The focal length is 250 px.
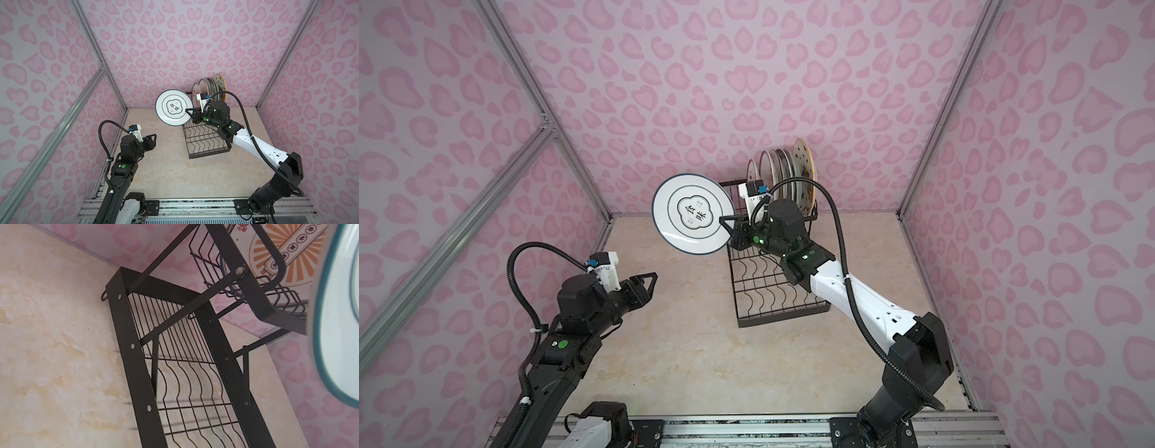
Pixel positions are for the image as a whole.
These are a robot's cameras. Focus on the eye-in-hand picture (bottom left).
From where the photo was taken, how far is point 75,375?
0.355 meters

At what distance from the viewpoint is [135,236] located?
1.847ft

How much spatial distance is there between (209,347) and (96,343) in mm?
306

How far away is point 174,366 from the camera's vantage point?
0.537m

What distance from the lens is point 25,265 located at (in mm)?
376

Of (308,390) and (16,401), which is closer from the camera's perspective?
(16,401)

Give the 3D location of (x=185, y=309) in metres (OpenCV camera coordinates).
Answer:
(0.004, -0.033, 0.341)

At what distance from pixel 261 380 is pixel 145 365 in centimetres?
52.6

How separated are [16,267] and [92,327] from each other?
161 millimetres

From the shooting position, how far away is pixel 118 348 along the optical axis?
1.472 feet

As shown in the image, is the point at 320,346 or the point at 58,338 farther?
the point at 58,338

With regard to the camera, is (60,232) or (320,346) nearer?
(320,346)

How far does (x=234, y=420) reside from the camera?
1.940 feet

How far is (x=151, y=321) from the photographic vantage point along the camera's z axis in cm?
54.7

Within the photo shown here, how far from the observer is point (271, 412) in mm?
753

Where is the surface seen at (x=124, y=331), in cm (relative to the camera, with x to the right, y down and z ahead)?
(-9.6, -0.7, 41.3)

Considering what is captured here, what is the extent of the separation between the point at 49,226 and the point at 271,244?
430mm
